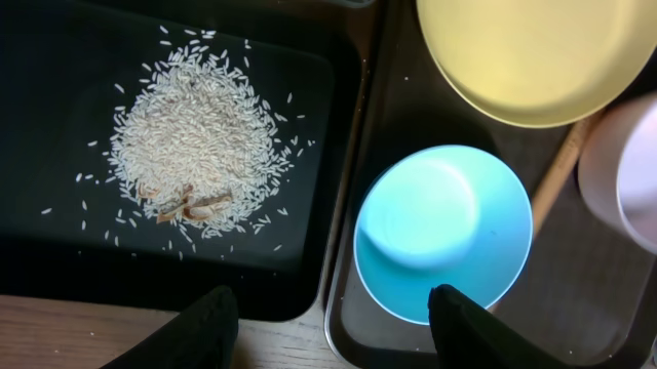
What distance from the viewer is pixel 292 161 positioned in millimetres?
238

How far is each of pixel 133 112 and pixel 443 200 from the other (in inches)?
8.94

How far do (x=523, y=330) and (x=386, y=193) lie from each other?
17.9 centimetres

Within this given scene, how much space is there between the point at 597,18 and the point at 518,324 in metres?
0.250

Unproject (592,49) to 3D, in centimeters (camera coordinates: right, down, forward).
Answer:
(19.7, -10.2, 24.9)

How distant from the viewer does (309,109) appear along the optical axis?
23.3 cm

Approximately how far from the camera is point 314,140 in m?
0.237

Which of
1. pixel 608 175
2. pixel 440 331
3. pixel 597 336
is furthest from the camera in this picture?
pixel 597 336

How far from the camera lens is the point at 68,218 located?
8.87 inches

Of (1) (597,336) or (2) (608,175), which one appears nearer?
(2) (608,175)

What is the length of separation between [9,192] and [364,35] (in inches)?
10.21

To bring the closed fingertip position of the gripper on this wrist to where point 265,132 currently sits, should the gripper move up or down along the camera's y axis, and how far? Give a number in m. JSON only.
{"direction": "up", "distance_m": 0.070}

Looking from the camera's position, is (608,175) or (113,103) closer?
(113,103)

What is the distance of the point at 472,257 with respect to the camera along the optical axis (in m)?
0.256

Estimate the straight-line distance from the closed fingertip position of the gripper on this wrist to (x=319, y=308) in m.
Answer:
0.180

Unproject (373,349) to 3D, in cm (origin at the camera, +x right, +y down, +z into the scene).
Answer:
(3.5, 13.6, 27.5)

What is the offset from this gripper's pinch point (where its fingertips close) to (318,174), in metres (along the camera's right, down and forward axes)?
(-0.008, -0.041, 0.146)

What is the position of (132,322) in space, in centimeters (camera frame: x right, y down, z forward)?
(-14.7, 10.2, 24.5)

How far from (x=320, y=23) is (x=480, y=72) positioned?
12.1cm

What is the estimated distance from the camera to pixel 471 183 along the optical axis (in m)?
0.247

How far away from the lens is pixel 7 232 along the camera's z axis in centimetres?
22.2

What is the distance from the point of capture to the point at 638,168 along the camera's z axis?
0.271 meters

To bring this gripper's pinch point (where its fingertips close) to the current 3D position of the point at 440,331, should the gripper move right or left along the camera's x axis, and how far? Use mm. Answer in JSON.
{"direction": "right", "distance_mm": 30}

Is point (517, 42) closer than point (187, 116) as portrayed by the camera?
No

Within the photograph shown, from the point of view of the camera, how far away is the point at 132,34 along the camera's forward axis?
0.210 meters

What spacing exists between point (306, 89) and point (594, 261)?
28.3 centimetres

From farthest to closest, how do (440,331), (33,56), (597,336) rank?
(597,336) → (33,56) → (440,331)
